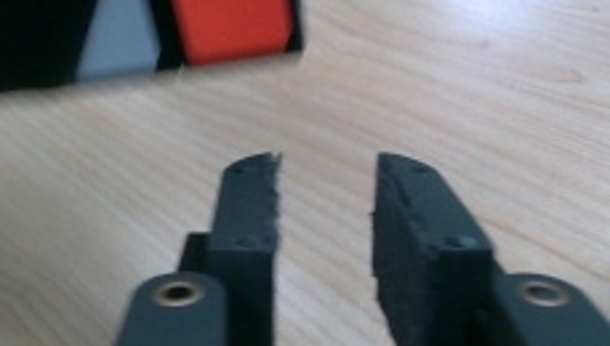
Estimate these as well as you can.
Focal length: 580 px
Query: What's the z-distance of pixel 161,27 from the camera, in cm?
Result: about 7.7cm
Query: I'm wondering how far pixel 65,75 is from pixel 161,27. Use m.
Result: about 0.014m
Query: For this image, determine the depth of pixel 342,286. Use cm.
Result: about 16.6cm
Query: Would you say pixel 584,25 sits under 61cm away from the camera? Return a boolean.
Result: true
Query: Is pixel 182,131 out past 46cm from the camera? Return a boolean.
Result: false
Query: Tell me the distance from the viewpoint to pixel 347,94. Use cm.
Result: about 23.5cm
